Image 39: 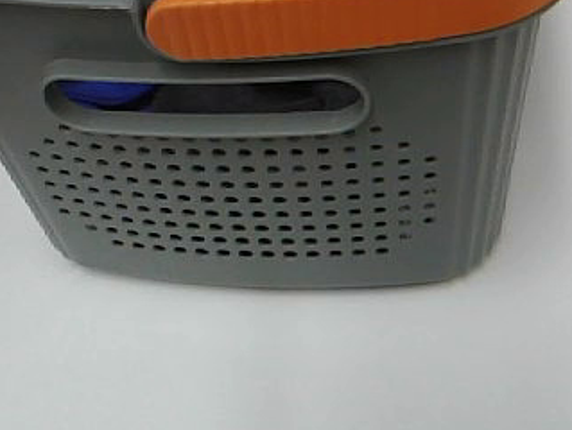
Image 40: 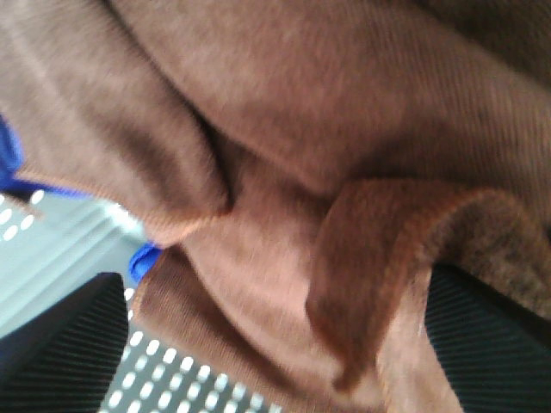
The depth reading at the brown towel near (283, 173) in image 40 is 14 cm.
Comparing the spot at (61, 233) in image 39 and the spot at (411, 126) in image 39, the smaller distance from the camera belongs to the spot at (411, 126) in image 39.
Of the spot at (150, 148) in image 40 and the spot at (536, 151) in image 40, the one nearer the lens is the spot at (536, 151) in image 40.
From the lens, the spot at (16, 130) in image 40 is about 18 cm away.
